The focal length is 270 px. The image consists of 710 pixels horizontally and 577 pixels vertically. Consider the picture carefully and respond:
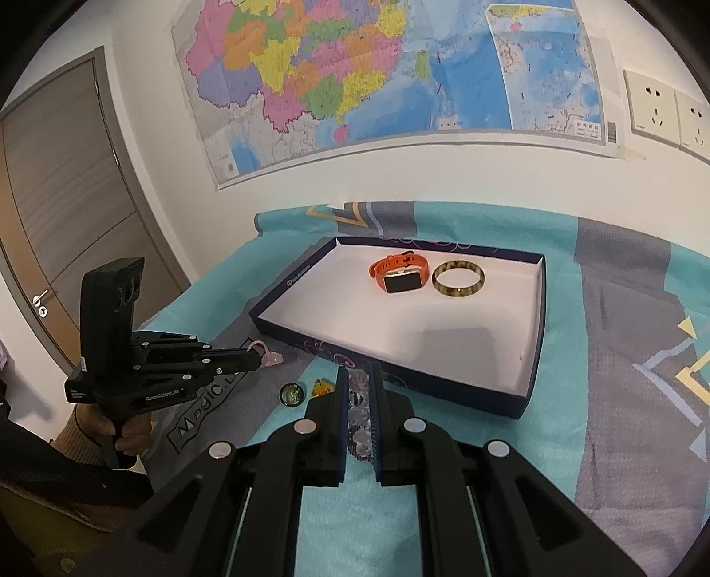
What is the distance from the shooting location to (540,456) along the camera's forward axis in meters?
0.134

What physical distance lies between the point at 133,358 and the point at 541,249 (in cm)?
48.4

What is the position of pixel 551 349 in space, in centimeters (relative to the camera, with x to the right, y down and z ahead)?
(17.3, 3.7, 19.4)

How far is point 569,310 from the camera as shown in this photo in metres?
0.214

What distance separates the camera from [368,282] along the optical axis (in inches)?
13.44

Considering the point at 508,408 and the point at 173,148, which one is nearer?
the point at 508,408

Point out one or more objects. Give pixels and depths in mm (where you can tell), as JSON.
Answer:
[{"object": "dark blue tray", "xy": [399, 377], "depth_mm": 207}, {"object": "mottled bangle", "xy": [458, 277]}, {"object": "orange watch", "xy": [399, 273], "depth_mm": 298}, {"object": "yellow ring", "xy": [321, 387]}, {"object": "pink bracelet", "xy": [266, 350]}, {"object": "clear crystal bead bracelet", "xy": [359, 417]}]

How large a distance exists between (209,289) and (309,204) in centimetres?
27.3

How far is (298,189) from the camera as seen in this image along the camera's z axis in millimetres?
541

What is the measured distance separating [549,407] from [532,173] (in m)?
0.297

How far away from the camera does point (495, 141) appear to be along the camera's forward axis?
28.1cm

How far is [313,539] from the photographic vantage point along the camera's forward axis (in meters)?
0.133

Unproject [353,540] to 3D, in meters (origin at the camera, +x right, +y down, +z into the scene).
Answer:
(-0.002, 0.151, 0.128)

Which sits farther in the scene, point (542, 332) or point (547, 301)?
point (547, 301)

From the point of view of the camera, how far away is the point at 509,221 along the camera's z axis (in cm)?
32.5

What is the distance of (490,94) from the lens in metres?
0.238

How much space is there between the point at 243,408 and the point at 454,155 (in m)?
0.415

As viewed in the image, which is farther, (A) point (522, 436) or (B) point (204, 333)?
(B) point (204, 333)
